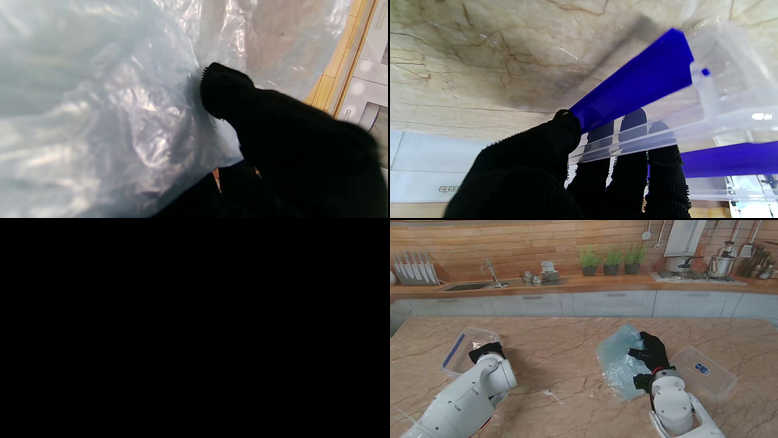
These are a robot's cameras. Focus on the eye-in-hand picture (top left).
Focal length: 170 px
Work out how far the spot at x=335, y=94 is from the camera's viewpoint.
approx. 37.4 cm
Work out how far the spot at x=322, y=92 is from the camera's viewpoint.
approx. 38.2 cm
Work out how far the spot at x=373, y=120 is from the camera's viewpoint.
approx. 35.4 cm
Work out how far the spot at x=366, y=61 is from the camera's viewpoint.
approx. 36.0 cm
